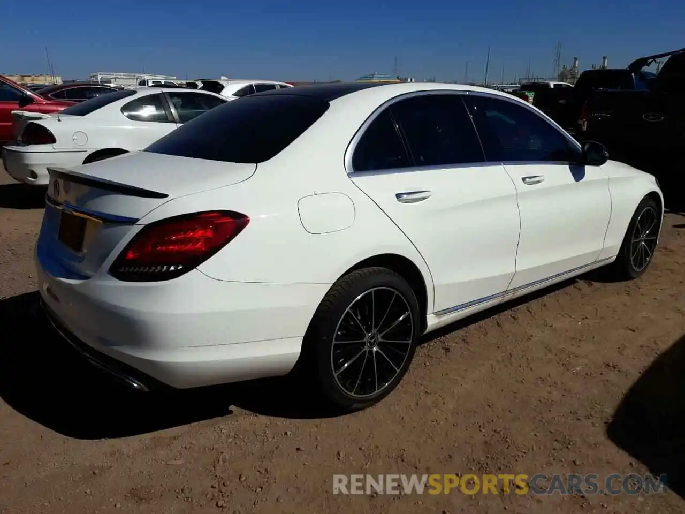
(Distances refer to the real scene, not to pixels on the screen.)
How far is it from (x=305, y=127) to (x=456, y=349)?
1.78 meters

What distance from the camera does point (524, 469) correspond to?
103 inches

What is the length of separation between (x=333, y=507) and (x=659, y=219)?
4.16 meters

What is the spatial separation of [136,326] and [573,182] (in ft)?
10.3

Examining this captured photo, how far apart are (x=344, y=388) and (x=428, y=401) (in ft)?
1.76

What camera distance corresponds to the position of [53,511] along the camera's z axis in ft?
7.65

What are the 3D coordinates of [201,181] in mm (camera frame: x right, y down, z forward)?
(-624, -335, 2549)

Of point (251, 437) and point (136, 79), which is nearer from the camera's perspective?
point (251, 437)

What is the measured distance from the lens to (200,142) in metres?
3.17

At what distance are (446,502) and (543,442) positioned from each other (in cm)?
68

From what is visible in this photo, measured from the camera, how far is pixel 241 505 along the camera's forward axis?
93.8 inches

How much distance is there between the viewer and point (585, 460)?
8.79ft

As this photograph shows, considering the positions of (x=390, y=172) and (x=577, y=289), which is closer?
(x=390, y=172)

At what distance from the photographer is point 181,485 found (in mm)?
2488

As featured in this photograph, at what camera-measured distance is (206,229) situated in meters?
2.39

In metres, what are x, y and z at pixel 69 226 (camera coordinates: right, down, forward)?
(-1.30, -0.15, 2.75)

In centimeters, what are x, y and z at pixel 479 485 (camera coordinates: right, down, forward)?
(60, 100, 254)

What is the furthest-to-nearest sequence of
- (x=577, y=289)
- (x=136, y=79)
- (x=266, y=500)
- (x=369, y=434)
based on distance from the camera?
(x=136, y=79)
(x=577, y=289)
(x=369, y=434)
(x=266, y=500)

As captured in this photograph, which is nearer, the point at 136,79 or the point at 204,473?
the point at 204,473

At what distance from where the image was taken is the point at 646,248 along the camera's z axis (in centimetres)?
505

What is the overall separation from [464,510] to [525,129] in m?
2.59

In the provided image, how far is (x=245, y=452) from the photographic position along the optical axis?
270cm

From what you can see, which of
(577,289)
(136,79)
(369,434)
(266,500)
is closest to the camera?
(266,500)
